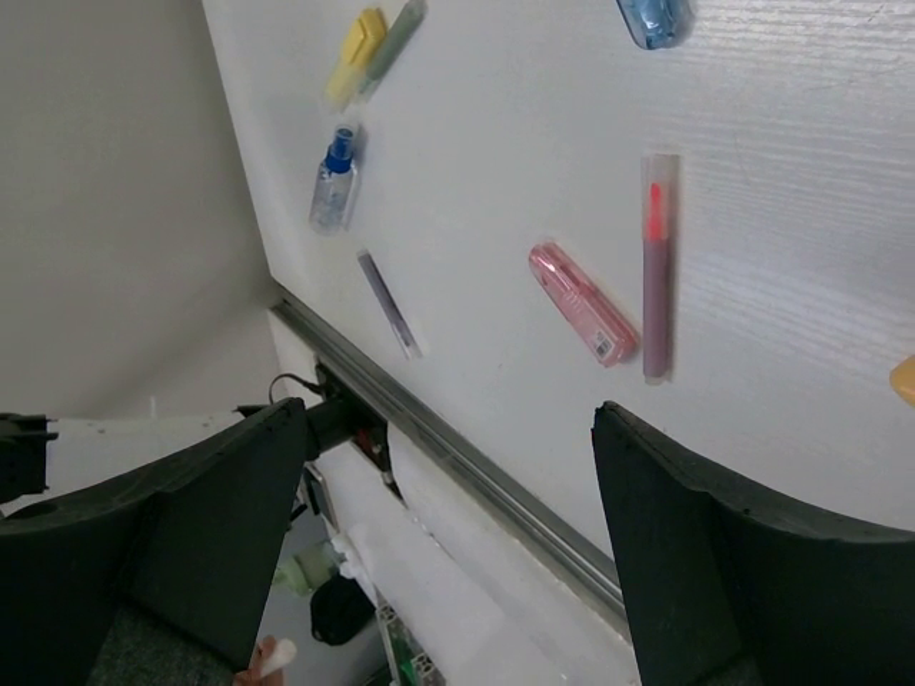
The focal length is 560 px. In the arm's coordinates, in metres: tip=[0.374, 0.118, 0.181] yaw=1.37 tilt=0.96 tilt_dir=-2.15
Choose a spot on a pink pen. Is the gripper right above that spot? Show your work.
Pink pen: at (659, 179)
Spot straight below the gripper: (773, 259)
Offset right in the picture ≈ -0.057 m
Offset up in the picture ≈ 0.021 m
Picture right, in the arm's axes = (cos(yaw), sin(yaw)) = (cos(1.37), sin(1.37)) = (0.199, 0.980)
Picture up, in the arm's axes = (-sin(yaw), cos(yaw)) = (-0.980, 0.199)
Move = offset right * picture right + offset up * picture up = -0.057 * (0.199, 0.980) + 0.021 * (-0.980, 0.199) = (-0.032, -0.052) m
New position = tip + move = (0.374, 0.118) + (-0.032, -0.052) = (0.342, 0.066) m
Length of the move = sqrt((-0.032)^2 + (-0.052)^2) = 0.061 m
Lined up (within 0.02 m)? 0.061 >= 0.02, so no
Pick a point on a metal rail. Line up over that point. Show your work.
Metal rail: at (551, 536)
Spot straight below the gripper: (773, 259)
Offset right in the picture ≈ -0.110 m
Offset up in the picture ≈ -0.292 m
Picture right, in the arm's axes = (cos(yaw), sin(yaw)) = (cos(1.37), sin(1.37)) = (0.199, 0.980)
Picture up, in the arm's axes = (-sin(yaw), cos(yaw)) = (-0.980, 0.199)
Move = offset right * picture right + offset up * picture up = -0.110 * (0.199, 0.980) + (-0.292) * (-0.980, 0.199) = (0.264, -0.166) m
New position = tip + move = (0.374, 0.118) + (0.264, -0.166) = (0.638, -0.048) m
Length of the move = sqrt(0.264^2 + (-0.166)^2) = 0.312 m
Lined up already (within 0.02 m)? 0.312 >= 0.02, so no
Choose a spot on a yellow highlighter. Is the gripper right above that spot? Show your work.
Yellow highlighter: at (366, 35)
Spot straight below the gripper: (773, 259)
Offset right in the picture ≈ -0.306 m
Offset up in the picture ≈ 0.067 m
Picture right, in the arm's axes = (cos(yaw), sin(yaw)) = (cos(1.37), sin(1.37)) = (0.199, 0.980)
Picture up, in the arm's axes = (-sin(yaw), cos(yaw)) = (-0.980, 0.199)
Move = offset right * picture right + offset up * picture up = -0.306 * (0.199, 0.980) + 0.067 * (-0.980, 0.199) = (-0.127, -0.287) m
New position = tip + move = (0.374, 0.118) + (-0.127, -0.287) = (0.247, -0.169) m
Length of the move = sqrt((-0.127)^2 + (-0.287)^2) = 0.314 m
Lined up (within 0.02 m)? 0.314 >= 0.02, so no
